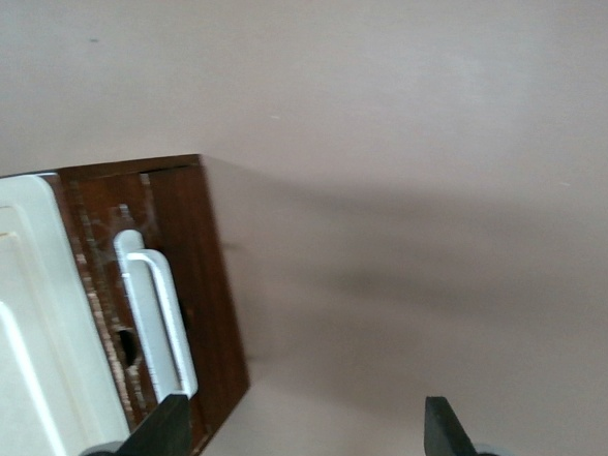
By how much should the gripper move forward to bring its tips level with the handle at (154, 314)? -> Looks like 24 centimetres.
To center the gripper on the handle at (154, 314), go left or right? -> Left.
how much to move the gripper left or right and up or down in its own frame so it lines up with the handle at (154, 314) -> The gripper should go 17 centimetres left and 5 centimetres down.
